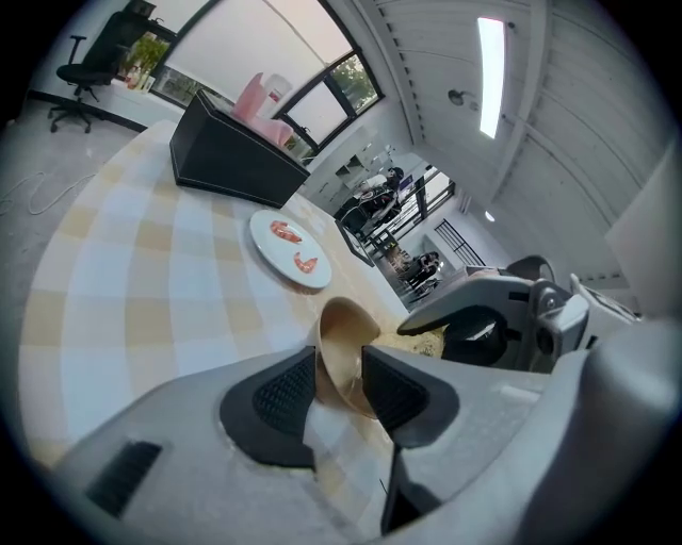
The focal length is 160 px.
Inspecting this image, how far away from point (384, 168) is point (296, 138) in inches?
61.80

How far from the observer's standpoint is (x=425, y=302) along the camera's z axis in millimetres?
129

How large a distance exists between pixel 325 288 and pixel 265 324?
0.132 m

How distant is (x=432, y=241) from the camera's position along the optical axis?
17.909ft

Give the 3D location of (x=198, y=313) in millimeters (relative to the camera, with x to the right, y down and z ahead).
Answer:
(-103, 31, 92)

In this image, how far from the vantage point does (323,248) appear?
1.206 feet

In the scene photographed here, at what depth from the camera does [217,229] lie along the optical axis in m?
0.151

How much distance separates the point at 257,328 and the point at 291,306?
53mm

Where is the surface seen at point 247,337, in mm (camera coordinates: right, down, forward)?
(-75, 54, 113)

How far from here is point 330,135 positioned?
7.419 ft

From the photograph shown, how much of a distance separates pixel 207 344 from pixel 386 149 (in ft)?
10.136

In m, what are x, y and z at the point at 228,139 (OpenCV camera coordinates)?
(-0.128, -0.148, 0.130)

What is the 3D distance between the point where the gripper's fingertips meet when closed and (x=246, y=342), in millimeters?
83

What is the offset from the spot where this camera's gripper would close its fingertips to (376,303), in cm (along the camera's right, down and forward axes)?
(8.5, 3.5, 30.2)

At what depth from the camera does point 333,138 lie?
2310 millimetres

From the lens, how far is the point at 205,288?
0.107m

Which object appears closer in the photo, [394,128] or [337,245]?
[337,245]

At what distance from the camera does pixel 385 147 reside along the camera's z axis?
220.0cm

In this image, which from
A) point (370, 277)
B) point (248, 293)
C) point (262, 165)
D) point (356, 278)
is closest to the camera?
point (248, 293)

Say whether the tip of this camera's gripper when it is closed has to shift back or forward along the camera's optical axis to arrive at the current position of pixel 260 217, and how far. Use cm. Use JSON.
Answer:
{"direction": "forward", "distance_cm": 10.8}

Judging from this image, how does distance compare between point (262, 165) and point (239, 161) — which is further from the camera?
point (262, 165)

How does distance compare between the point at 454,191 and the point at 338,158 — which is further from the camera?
the point at 454,191

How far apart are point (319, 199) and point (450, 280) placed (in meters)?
2.644

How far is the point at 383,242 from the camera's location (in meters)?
4.880

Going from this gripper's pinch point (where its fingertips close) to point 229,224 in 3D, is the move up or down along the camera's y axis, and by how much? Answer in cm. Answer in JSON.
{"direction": "up", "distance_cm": 11.0}

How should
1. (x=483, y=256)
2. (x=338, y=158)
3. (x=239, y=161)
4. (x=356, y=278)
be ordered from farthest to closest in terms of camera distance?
(x=483, y=256)
(x=338, y=158)
(x=356, y=278)
(x=239, y=161)

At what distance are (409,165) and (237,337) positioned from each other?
14.704ft
